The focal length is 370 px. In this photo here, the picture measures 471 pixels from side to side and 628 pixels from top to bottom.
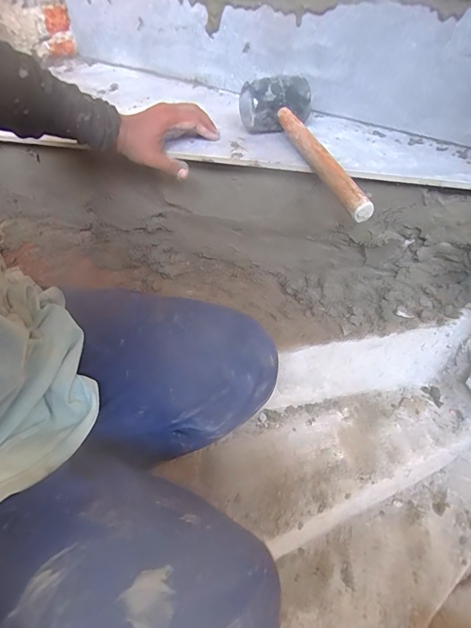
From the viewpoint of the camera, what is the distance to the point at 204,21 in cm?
70.6

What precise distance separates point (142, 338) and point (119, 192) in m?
0.381

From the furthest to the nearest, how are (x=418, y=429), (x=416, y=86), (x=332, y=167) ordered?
(x=418, y=429) → (x=416, y=86) → (x=332, y=167)

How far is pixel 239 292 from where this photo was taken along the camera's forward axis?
2.097 feet

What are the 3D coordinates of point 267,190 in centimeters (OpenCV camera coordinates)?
(4.9, -19.1, 57.1)

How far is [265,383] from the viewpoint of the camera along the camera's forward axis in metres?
0.434

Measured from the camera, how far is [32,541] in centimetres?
26.4

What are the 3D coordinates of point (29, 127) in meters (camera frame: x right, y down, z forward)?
(-0.271, -0.245, 0.483)

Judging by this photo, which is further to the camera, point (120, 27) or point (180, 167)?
point (120, 27)

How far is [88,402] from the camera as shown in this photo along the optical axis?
0.362 meters

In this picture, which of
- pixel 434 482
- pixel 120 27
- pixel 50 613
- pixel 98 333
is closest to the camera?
pixel 50 613

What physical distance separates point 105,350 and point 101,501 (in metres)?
0.156

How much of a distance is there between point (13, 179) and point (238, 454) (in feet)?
2.299

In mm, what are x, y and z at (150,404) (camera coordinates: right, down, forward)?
(-90, 96, 389)

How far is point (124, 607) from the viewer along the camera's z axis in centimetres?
24.2

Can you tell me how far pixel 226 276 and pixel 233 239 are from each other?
0.067 meters

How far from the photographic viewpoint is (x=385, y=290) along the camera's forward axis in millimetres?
584

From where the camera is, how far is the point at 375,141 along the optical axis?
54.4 centimetres

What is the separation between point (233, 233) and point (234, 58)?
1.169 feet

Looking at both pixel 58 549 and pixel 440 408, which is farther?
pixel 440 408

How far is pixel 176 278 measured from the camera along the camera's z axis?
67.3 cm

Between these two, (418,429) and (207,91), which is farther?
(207,91)

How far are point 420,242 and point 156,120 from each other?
0.424 m
